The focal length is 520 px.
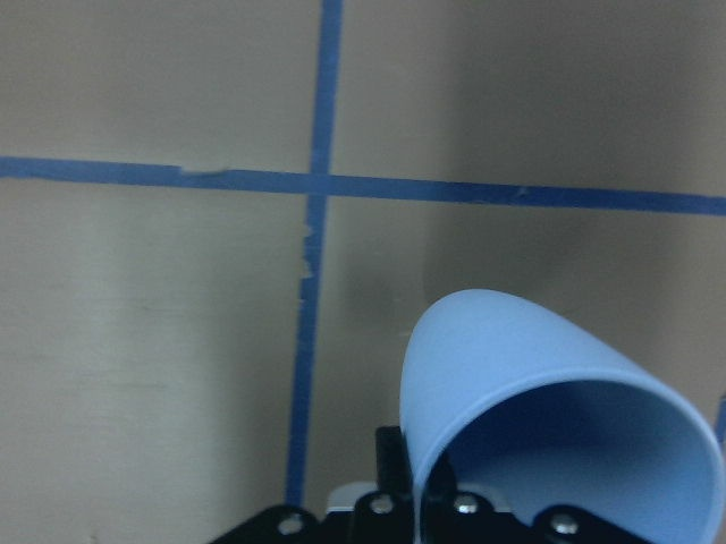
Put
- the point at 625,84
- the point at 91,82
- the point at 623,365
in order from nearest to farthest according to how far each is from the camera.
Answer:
the point at 623,365, the point at 91,82, the point at 625,84

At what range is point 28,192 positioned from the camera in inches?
9.61

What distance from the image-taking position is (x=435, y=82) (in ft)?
0.85

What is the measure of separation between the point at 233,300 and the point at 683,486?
0.20 m

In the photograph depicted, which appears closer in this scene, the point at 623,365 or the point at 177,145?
the point at 623,365

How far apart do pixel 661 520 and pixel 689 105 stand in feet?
0.71

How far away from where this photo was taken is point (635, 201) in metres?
0.28

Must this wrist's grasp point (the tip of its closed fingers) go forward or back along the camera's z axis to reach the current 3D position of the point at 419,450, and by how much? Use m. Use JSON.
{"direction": "back", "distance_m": 0.025}

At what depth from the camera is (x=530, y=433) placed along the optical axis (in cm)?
20.0

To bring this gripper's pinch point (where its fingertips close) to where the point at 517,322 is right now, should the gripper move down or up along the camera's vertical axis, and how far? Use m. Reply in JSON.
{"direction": "up", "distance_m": 0.040}

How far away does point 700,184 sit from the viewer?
11.09 inches

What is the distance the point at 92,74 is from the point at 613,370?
0.25 metres

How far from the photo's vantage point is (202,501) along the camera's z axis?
271 millimetres

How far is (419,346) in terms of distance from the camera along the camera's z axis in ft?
0.67

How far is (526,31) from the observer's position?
26.2 centimetres

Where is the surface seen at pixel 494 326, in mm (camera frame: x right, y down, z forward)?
(43, 19, 181)

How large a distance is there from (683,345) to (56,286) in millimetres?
329

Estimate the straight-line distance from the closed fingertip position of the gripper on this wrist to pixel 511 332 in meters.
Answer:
0.05

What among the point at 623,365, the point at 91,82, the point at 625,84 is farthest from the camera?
the point at 625,84

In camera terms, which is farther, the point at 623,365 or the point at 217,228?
the point at 217,228

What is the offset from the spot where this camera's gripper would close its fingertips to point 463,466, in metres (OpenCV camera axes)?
(0.023, 0.013, 0.032)

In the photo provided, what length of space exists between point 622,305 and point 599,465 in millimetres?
133

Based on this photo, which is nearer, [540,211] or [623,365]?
[623,365]

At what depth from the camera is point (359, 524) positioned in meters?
0.11

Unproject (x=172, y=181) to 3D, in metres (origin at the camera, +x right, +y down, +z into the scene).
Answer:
(-0.093, -0.043, 0.251)

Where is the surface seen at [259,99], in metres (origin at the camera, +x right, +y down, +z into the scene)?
(-0.052, -0.082, 0.251)

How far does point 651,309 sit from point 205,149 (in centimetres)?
24.9
